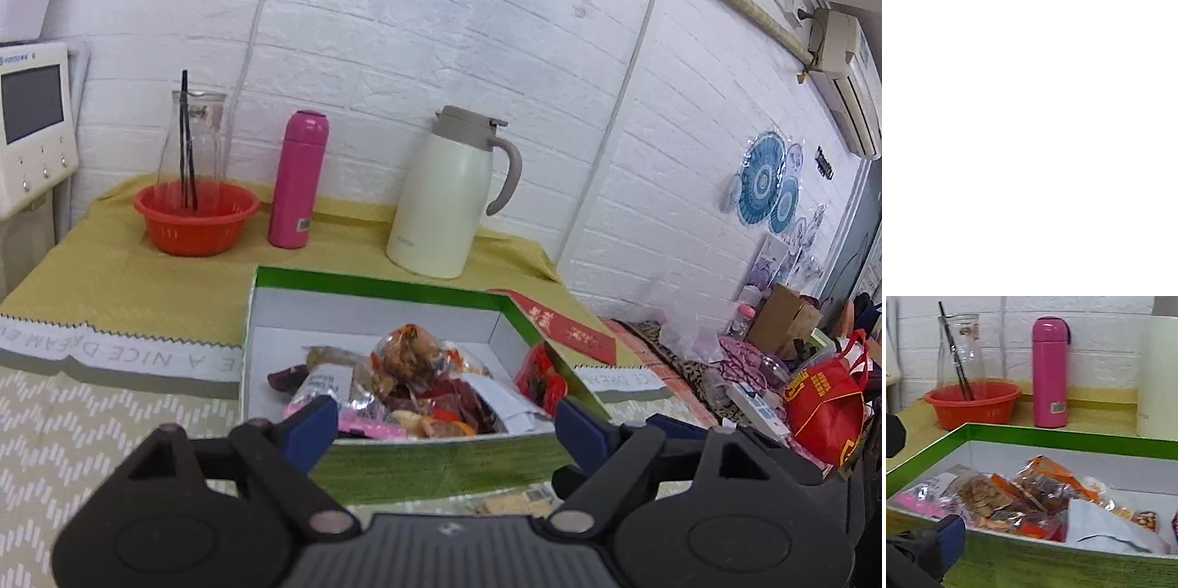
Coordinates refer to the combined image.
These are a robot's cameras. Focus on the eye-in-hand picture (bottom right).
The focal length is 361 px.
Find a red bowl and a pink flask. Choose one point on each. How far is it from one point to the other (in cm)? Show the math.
Red bowl: pixel (972, 403), depth ≈ 59.4 cm
Pink flask: pixel (1051, 372), depth ≈ 64.9 cm
Gap across the image ≈ 14.5 cm
Depth gap = 64.9 - 59.4 = 5.5 cm
Total distance = √(gap across the image² + depth gap²) = √(14.5² + 5.5²) = 15.5 cm
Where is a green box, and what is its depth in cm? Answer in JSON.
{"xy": [1073, 574], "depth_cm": 22.5}
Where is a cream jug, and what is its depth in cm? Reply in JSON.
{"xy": [1176, 367], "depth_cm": 55.4}
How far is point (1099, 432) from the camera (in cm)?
65.5
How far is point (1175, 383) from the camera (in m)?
0.561
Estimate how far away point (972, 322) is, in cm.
61.7
